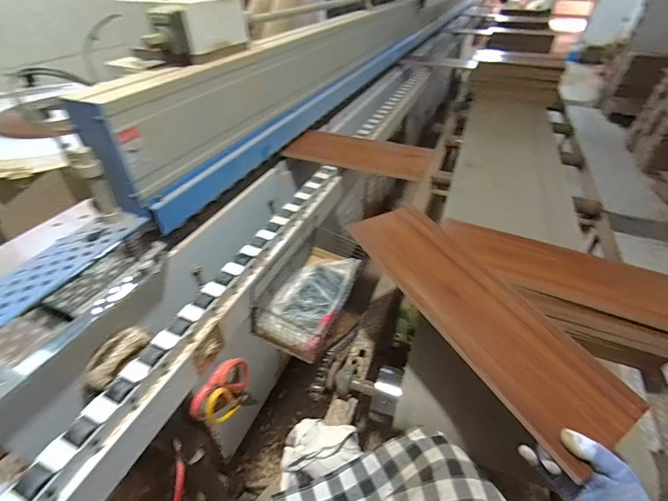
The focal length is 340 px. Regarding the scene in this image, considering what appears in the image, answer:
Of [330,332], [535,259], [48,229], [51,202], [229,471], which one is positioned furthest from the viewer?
[330,332]

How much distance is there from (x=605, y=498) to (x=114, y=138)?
73.2 cm

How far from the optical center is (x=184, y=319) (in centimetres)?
48.0

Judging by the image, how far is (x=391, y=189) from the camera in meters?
2.193

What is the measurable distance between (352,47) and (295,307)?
100.7 cm

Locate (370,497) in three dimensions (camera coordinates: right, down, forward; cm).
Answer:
(5.8, 38.8, 54.2)

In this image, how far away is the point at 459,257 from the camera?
619 mm

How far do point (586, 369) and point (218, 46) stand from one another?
0.794 meters

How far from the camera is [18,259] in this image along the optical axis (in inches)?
22.25

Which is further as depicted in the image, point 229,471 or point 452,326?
point 229,471

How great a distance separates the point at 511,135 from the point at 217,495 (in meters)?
1.755

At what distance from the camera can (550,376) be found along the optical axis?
1.531 feet

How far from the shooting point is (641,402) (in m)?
0.452

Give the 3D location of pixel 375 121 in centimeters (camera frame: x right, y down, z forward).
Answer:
(13.6, -41.9, 111.7)

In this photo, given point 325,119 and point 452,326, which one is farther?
point 325,119

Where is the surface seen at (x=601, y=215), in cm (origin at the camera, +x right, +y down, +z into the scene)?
(93.9, -12.2, 121.0)

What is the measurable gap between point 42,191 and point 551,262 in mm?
1294

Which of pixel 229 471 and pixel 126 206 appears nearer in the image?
pixel 126 206

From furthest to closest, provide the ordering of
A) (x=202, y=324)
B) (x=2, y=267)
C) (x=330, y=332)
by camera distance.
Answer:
1. (x=330, y=332)
2. (x=2, y=267)
3. (x=202, y=324)

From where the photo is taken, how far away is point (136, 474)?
1119 millimetres

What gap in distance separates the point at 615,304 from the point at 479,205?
0.561m

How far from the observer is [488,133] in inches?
66.22

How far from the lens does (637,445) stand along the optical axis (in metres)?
0.558
